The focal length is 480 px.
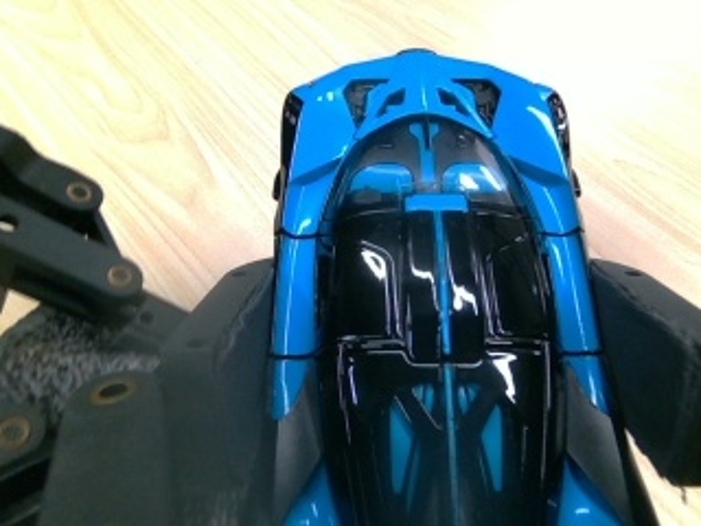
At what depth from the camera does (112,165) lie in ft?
0.872

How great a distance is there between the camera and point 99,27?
330 mm

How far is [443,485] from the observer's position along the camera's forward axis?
7.1 centimetres

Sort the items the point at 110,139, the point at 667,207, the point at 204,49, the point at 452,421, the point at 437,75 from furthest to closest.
the point at 204,49
the point at 110,139
the point at 667,207
the point at 437,75
the point at 452,421

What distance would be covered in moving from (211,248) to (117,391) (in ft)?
0.567

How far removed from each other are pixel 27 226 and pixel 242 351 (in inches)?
2.44

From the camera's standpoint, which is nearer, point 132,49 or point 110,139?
point 110,139

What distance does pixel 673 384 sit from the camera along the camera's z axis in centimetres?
6.6

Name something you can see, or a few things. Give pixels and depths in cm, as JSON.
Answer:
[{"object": "car", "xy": [439, 305], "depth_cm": 7.7}, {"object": "cloth", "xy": [44, 351], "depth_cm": 10.7}]

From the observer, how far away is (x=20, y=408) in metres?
0.090

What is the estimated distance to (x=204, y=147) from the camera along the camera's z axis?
0.871 ft

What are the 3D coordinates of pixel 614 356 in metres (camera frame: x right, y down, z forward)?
(0.046, 0.016, 0.080)

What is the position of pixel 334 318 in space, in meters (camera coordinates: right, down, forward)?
(-0.003, 0.009, 0.081)

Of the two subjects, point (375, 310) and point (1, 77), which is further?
point (1, 77)

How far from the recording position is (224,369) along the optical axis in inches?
2.59

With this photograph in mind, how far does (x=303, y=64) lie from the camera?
0.293 meters

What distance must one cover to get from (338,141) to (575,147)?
0.634 ft
